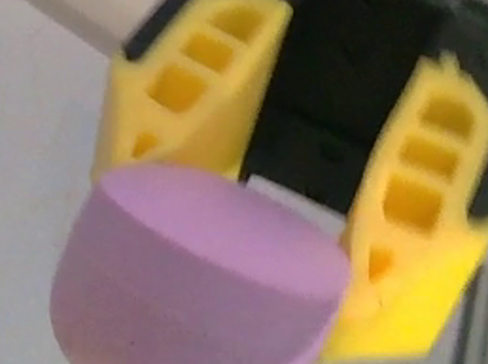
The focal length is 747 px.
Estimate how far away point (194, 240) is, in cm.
9.3
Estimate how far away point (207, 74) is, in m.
0.15
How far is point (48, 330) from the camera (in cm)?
46.8
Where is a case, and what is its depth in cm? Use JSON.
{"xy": [198, 293], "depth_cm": 8.9}
